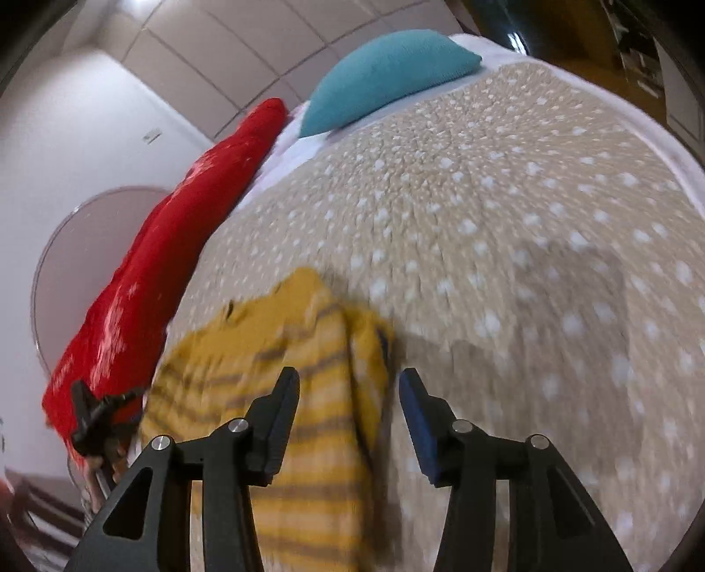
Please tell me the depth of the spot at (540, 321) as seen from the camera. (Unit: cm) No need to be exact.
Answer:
14 centimeters
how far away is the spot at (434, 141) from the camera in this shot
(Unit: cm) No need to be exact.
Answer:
29 centimeters
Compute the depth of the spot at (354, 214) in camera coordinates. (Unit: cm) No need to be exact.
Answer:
31 centimeters
